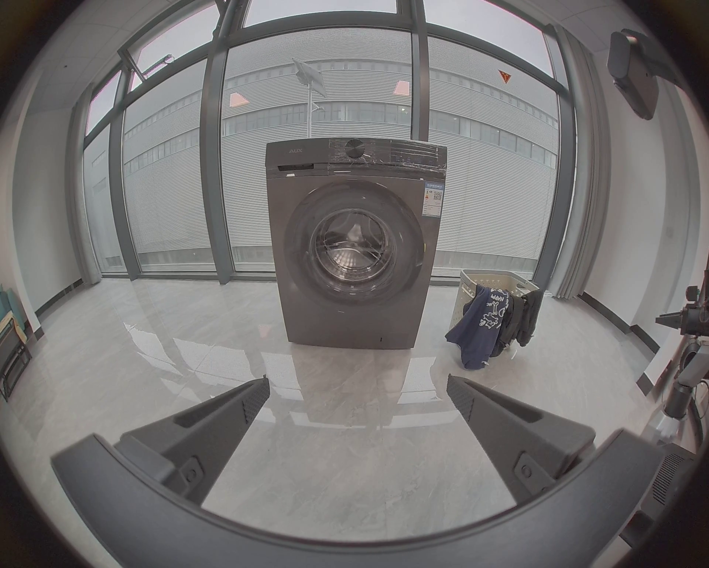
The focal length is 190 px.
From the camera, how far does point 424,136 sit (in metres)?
0.97

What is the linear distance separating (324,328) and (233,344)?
487mm

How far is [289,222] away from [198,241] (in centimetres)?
141.2

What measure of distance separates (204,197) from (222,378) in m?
1.26

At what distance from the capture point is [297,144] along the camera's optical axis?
506mm

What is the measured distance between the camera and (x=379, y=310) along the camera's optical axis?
75.8 centimetres

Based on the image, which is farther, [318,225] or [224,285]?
[224,285]

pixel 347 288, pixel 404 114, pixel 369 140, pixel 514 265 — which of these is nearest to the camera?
pixel 369 140

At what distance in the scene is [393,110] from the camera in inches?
39.73

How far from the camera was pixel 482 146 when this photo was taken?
3.571 feet

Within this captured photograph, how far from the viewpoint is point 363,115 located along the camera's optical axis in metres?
1.03

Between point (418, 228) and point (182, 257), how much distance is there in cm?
205.7

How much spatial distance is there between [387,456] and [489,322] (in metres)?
0.60

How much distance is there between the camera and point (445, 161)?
0.51 metres

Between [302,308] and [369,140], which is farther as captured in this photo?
[302,308]

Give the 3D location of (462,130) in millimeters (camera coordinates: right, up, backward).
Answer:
(787, 1118, -1048)

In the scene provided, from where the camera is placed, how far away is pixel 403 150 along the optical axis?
1.653ft

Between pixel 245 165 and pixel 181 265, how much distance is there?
1.19 meters

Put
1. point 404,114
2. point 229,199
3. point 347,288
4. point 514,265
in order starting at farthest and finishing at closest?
point 514,265, point 229,199, point 404,114, point 347,288

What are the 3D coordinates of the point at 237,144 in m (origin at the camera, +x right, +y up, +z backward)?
(-0.860, 1.035, -1.090)

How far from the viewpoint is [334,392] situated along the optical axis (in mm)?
662

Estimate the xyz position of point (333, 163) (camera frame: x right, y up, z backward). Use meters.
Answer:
(-0.062, 0.366, -0.526)

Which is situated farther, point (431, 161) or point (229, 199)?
point (229, 199)
